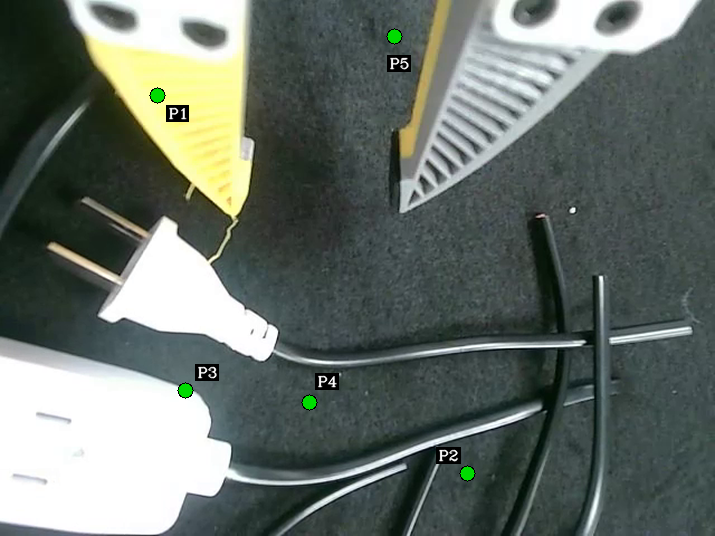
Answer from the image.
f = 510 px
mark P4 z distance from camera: 13.6 centimetres
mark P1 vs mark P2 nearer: Mark P1
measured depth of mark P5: 14.1 centimetres
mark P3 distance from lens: 11.5 centimetres
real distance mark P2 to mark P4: 5.5 centimetres
